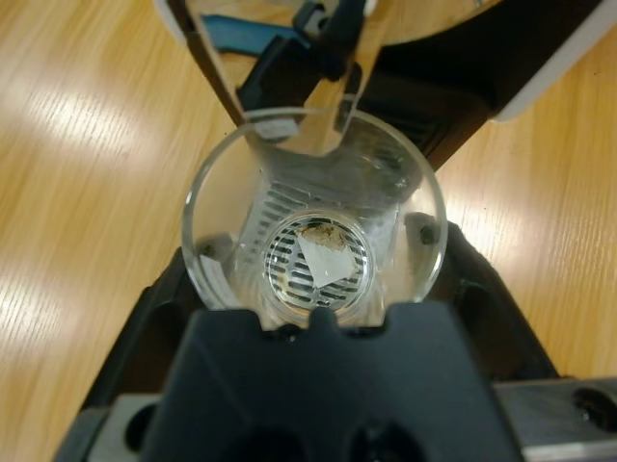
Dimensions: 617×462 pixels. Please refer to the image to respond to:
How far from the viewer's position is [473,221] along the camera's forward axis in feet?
0.62

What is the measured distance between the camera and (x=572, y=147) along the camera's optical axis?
0.639 feet

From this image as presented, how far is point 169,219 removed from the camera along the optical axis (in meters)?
0.19

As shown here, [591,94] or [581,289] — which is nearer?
[581,289]

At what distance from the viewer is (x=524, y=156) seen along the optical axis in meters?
0.20

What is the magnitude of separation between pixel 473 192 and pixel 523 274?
0.202 feet

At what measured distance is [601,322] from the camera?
0.18 meters

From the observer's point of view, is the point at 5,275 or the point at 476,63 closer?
the point at 476,63

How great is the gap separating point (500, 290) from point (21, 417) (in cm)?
27.8

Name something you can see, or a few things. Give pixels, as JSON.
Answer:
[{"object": "glass tumbler", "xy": [314, 226]}]

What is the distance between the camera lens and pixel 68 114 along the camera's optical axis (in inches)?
8.19

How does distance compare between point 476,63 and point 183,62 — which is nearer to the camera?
point 476,63

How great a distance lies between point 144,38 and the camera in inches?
8.53

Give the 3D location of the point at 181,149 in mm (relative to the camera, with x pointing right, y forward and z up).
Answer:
(-94, 201, 70)

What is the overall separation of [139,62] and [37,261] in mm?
162

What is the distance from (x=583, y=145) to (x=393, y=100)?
0.21 m

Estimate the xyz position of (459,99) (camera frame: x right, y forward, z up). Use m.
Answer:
(0.036, 0.071, 0.037)

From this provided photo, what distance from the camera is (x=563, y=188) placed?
0.625ft
